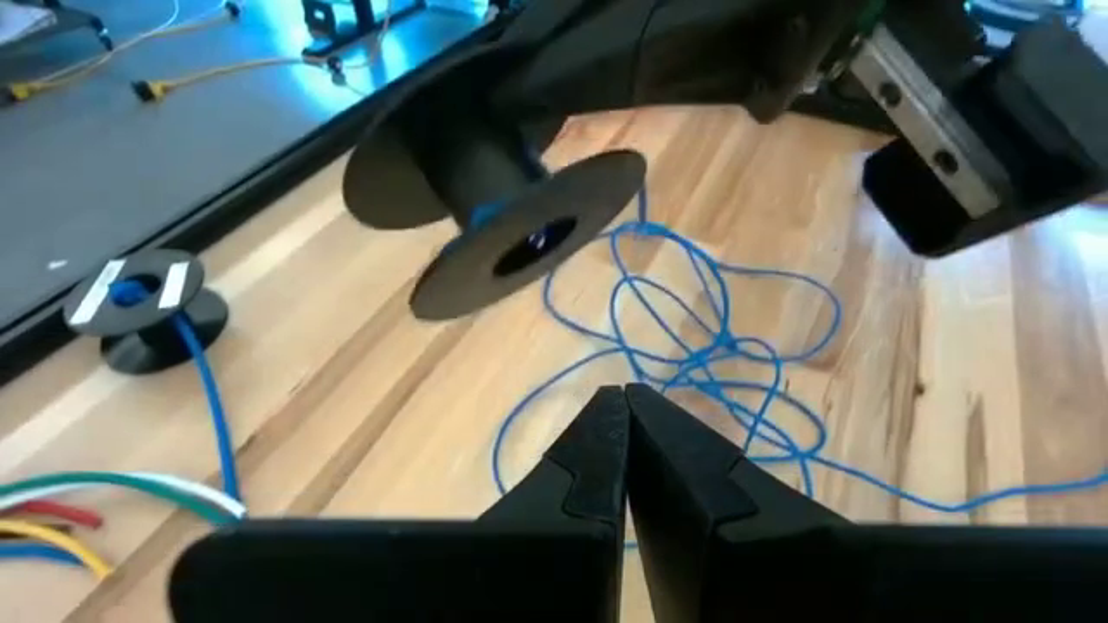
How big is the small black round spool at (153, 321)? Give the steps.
Physical span ~ 7.2 cm
Edge pixels: (112, 262), (182, 363)
Apparent span = sqrt((182 - 112)**2 + (363 - 262)**2) = 123 px
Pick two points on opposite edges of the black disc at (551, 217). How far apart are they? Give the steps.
Physical span ~ 6.5 cm
Edge pixels: (415, 315), (639, 155)
Apparent span = sqrt((639 - 415)**2 + (315 - 155)**2) = 275 px
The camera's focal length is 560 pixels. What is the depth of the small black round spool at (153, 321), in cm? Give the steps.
Distance from the camera = focal length * physical span / apparent span = 560 * 7.2 / 123 = 32.8 cm
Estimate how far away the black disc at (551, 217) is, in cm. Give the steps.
Distance from the camera = focal length * physical span / apparent span = 560 * 6.5 / 275 = 13.2 cm
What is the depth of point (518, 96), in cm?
12.6
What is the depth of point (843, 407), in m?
0.300
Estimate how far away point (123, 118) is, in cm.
214.6
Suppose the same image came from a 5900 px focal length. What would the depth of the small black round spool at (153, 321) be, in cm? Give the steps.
Distance from the camera = focal length * physical span / apparent span = 5900 * 7.2 / 123 = 345.4 cm
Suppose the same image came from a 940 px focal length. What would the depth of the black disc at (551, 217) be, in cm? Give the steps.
Distance from the camera = focal length * physical span / apparent span = 940 * 6.5 / 275 = 22.2 cm
